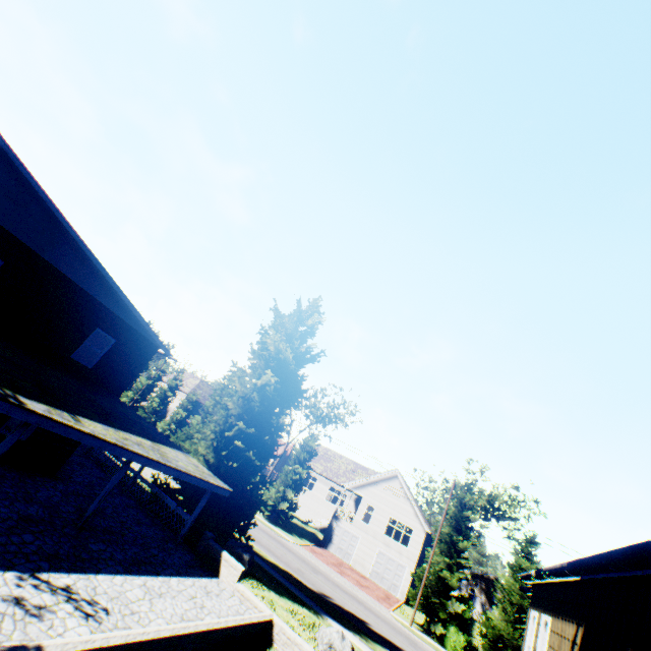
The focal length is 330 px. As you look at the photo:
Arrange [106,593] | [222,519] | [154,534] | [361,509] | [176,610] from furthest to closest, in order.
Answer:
[361,509] > [222,519] > [154,534] > [176,610] > [106,593]

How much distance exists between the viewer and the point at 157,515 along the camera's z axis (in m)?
16.1

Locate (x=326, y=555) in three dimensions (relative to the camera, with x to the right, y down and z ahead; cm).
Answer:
(5, 2413, 3409)

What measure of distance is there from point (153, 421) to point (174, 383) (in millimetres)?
6403

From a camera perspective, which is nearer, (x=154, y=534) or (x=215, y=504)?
(x=154, y=534)

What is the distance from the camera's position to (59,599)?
25.3 ft

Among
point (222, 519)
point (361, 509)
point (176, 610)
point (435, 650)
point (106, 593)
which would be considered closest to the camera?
point (106, 593)

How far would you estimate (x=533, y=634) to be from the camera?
896 cm

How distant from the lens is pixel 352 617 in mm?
19609

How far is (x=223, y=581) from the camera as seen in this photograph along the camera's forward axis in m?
14.0

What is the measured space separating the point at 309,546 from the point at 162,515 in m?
23.8

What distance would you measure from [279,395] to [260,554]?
34.0 ft

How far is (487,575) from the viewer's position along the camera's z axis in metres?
52.4

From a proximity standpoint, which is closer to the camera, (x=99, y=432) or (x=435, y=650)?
(x=99, y=432)

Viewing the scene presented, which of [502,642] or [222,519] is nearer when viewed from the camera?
[222,519]

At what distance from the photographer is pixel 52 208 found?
12023mm

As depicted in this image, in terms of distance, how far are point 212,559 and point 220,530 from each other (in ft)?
13.2

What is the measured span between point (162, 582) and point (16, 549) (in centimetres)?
461

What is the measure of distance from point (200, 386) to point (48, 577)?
62.3 m

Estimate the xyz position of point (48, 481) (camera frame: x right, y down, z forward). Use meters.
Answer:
(-11.58, 6.52, 13.60)

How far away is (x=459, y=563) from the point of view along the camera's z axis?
29.8 meters

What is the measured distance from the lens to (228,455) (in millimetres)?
18719

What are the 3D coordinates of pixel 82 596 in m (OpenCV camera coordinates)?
(-6.14, 6.86, 8.24)
